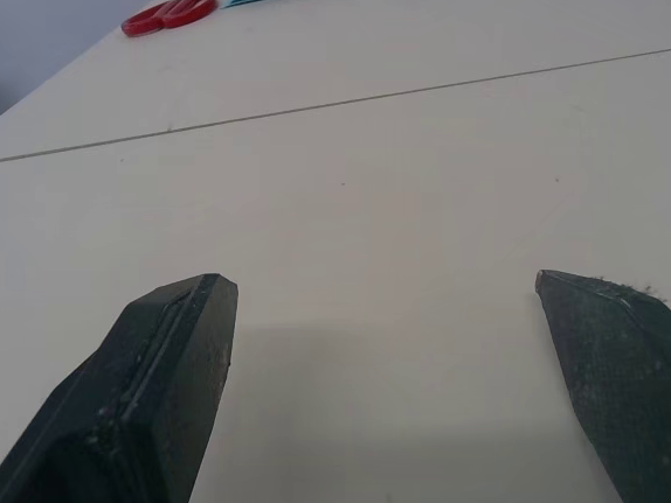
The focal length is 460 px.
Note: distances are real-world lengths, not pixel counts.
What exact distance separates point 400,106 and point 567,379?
0.159m

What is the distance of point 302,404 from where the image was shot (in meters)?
0.104

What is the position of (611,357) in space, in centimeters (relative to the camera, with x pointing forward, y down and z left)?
(7.2, 1.7, -4.4)

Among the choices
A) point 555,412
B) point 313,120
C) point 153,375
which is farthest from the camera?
point 313,120

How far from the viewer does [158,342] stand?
6.6 centimetres

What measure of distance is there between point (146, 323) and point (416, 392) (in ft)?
0.200

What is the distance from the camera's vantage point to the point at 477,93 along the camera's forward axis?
206 mm

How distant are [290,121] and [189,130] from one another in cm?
6.1

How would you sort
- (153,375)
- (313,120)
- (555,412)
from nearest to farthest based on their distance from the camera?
(153,375), (555,412), (313,120)

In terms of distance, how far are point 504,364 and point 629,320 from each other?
3.8cm

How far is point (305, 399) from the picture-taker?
0.105 metres

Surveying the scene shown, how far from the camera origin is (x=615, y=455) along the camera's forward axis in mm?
71

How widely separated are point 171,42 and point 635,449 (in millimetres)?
488

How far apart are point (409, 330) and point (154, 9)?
0.528 meters

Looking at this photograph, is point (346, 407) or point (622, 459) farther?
point (346, 407)

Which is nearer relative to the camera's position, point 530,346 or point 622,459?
point 622,459

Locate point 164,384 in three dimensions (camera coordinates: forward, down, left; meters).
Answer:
(0.062, 0.018, 0.023)

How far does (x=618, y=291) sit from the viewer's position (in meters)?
0.074

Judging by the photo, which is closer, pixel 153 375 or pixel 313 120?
pixel 153 375

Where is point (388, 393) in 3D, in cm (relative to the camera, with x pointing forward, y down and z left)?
(10.4, 3.2, -1.2)

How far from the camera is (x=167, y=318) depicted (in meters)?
0.070

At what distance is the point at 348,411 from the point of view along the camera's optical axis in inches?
4.03

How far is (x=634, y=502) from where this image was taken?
2.61 inches
